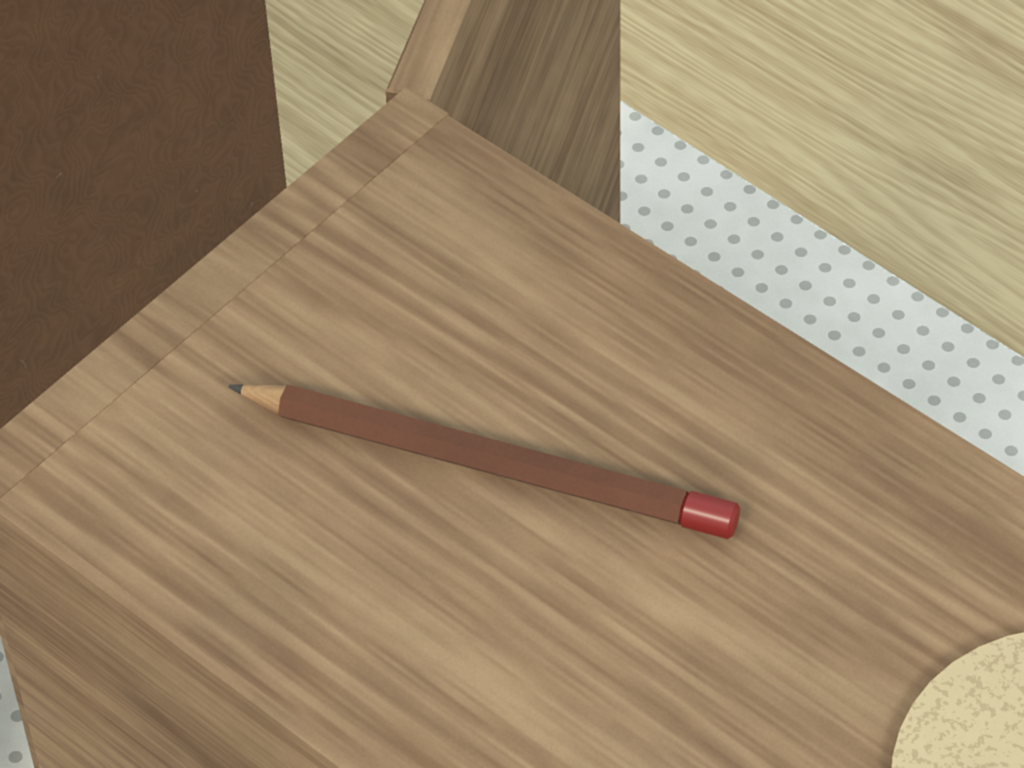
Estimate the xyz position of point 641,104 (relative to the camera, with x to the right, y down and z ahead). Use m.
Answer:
(0.089, -0.193, 2.326)

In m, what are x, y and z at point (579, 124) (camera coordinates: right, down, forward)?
(0.025, -0.097, 1.257)

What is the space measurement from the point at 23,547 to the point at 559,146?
36.0 cm

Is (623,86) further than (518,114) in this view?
Yes

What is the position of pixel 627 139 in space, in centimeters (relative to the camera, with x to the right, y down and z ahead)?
(4.9, -10.3, 142.2)

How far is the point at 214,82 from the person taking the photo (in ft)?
5.35

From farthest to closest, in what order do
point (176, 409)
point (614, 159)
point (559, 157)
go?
point (614, 159)
point (559, 157)
point (176, 409)

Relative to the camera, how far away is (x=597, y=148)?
1.30 metres

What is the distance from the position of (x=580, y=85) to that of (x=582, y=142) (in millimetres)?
33

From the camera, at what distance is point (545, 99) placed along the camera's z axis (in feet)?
3.89

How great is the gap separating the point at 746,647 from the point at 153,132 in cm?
78.2

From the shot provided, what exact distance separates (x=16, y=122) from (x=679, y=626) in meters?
0.71

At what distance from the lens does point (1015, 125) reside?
2.31 meters

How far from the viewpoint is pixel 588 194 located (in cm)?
130.4

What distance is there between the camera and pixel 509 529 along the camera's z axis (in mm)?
917

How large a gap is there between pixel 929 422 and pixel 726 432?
0.06m

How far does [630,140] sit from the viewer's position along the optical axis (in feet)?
4.66

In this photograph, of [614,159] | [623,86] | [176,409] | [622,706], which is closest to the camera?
[622,706]

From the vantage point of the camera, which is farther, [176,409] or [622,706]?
[176,409]

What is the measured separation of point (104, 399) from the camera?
3.111 feet

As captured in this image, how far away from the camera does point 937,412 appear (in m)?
1.33

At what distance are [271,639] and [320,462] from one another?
2.35 inches

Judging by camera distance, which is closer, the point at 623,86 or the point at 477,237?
the point at 477,237
